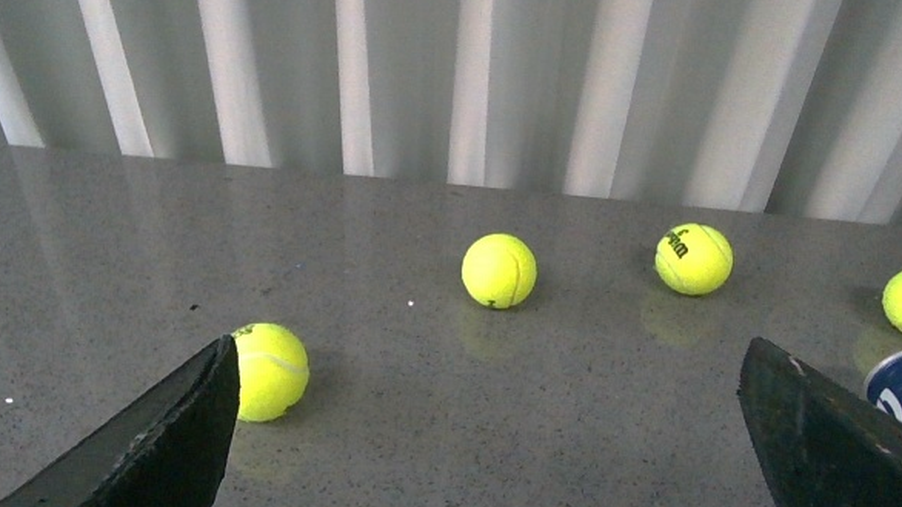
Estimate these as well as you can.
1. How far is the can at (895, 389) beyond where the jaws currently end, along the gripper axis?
0.206 metres
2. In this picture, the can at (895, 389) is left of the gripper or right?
right
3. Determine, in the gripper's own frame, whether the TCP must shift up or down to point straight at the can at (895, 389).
down
